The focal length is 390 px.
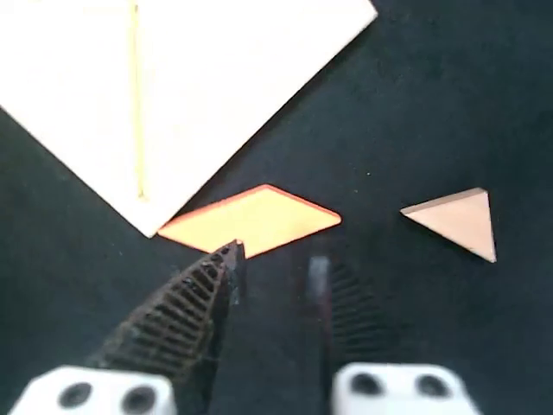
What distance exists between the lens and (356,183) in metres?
0.17

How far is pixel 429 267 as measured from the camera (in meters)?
0.18

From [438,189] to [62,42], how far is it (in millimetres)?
162

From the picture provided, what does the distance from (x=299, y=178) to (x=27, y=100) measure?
0.353ft

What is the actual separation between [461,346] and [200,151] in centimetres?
16.1

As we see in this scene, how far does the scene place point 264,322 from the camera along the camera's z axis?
183 millimetres

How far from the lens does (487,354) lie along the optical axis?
7.96 inches

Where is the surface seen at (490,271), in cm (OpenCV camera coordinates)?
(10.5, 3.4, 18.9)

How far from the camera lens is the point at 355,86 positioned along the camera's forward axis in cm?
16.0

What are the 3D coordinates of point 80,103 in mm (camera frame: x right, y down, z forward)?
(-71, -37, 148)

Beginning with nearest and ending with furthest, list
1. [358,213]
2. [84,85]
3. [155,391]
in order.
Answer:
1. [155,391]
2. [84,85]
3. [358,213]

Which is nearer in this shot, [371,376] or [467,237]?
[371,376]

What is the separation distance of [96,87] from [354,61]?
3.94 inches

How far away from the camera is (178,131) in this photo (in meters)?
0.15

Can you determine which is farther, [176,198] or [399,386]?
[176,198]

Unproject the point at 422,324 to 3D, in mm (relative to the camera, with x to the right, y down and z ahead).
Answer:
(74, 60, 193)

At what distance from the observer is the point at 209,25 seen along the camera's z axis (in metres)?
0.15

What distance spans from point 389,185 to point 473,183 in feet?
0.13

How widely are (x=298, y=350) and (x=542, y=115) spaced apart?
15.3cm

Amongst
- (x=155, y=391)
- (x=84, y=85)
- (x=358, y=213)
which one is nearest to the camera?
(x=155, y=391)

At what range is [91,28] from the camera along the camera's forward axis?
142mm

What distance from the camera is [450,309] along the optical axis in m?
0.19

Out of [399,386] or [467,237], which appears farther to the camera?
[467,237]
